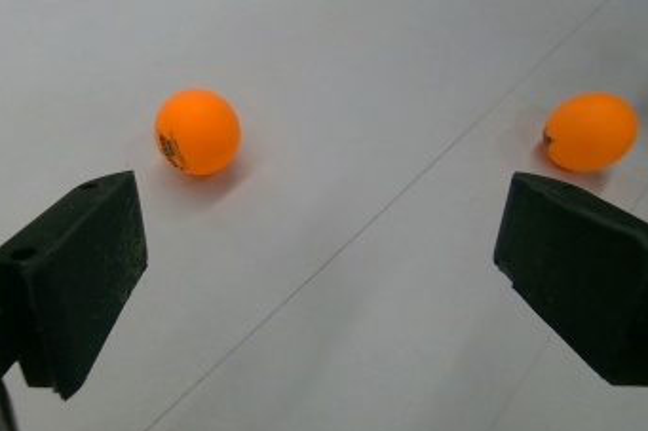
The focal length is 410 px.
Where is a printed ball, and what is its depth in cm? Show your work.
Pixel: (196, 131)
Endpoints: (167, 100), (229, 162)
Size in the image = √((229 - 167)² + (162 - 100)²) = 88 px
Actual size ≈ 3.9 cm
Depth = focal length × actual size / size in the image = 410 × 3.9 / 88 = 18.2 cm
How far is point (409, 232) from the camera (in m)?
0.198
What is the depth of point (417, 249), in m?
0.194
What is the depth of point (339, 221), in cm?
19.8
